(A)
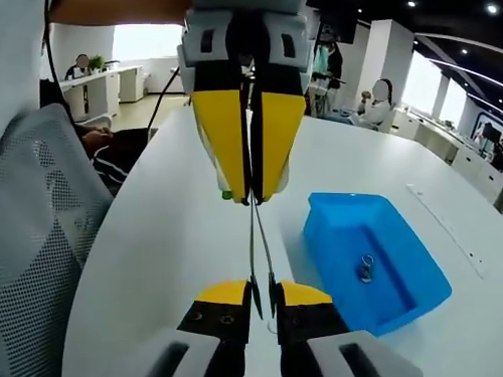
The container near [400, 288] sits 0.18 m from the camera.
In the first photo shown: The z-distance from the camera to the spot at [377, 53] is 2.90 m.
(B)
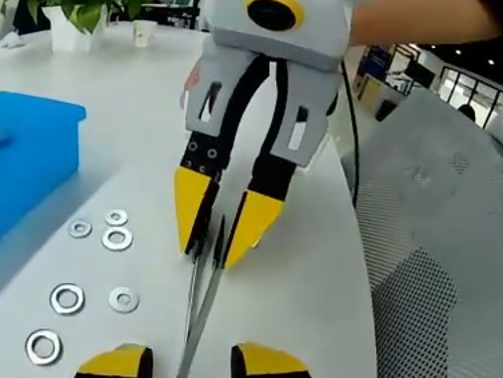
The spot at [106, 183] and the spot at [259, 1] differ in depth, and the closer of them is the spot at [259, 1].
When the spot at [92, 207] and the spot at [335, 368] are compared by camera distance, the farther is the spot at [92, 207].
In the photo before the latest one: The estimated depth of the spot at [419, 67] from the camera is 3.19 m.
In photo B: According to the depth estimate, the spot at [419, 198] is 0.27 m from the camera.
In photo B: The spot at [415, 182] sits 0.28 m from the camera.
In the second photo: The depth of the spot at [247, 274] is 0.17 m.
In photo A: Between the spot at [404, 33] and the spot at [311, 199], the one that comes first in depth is the spot at [311, 199].
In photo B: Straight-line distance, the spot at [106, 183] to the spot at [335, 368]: 0.20 m.
